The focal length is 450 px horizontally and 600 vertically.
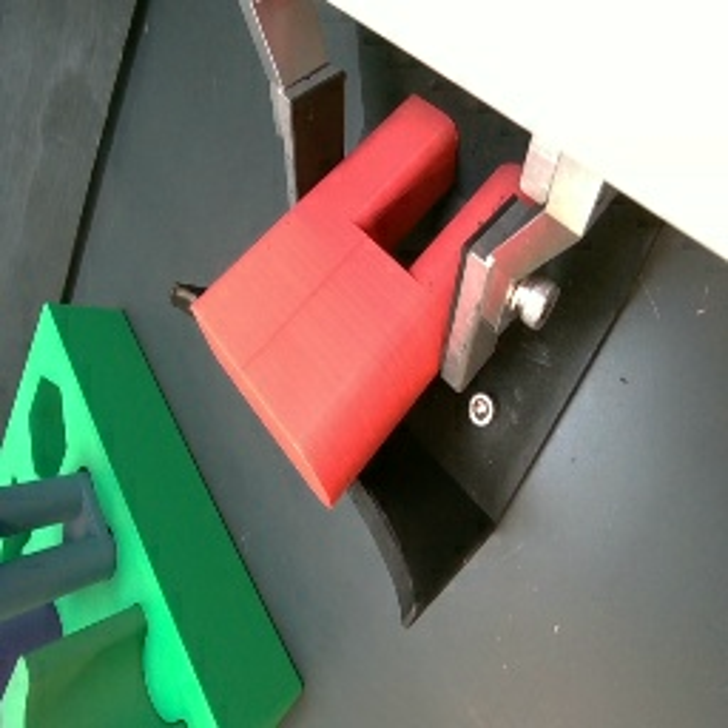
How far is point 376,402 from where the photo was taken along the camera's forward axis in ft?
0.42

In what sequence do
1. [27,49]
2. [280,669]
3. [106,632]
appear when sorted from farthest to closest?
[27,49]
[280,669]
[106,632]

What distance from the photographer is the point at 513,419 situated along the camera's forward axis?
0.541ft

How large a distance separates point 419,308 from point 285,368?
46 millimetres

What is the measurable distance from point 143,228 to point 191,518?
15.6 centimetres

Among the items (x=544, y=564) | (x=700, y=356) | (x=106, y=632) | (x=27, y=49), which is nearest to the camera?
(x=700, y=356)

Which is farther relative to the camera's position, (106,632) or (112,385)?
(112,385)

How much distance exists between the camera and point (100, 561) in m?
0.23

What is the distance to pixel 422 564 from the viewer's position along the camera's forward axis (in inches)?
4.88

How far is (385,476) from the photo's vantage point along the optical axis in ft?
0.48

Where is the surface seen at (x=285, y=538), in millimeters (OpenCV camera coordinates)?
(-36, 68, 233)

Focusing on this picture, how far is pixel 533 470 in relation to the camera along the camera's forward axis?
167mm

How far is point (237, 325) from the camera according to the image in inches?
5.59

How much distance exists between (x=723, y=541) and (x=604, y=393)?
47mm

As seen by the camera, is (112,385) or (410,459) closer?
(410,459)

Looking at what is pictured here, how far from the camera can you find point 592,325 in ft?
0.49

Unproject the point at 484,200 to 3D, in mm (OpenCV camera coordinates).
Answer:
(45, -44, 156)

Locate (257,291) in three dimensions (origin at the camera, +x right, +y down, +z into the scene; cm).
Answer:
(-3.3, -1.9, 14.9)

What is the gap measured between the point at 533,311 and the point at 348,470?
0.193 ft

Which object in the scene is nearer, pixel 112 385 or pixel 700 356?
pixel 700 356

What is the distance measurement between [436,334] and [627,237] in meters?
0.07

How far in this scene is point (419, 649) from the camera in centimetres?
19.2

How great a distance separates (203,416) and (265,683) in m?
0.12
